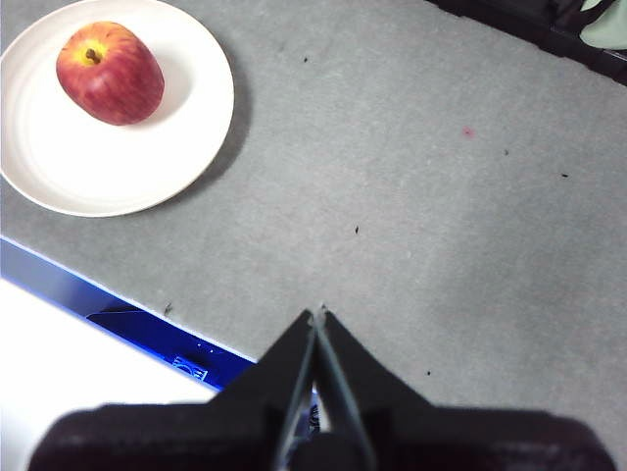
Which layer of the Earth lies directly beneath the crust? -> The mantle lies directly beneath the crust of the Earth.
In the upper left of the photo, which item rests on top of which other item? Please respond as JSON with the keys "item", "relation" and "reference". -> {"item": "apple", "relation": "on", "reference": "plate"}
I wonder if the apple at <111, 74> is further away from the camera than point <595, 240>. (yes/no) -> no
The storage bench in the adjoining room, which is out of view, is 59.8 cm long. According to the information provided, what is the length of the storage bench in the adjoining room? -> The storage bench is 59.8 cm long.
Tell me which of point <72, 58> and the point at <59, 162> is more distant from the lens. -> the point at <59, 162>
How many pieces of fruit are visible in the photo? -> There is one piece of fruit visible.
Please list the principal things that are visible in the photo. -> Apple, plate, grey surface, black gripper
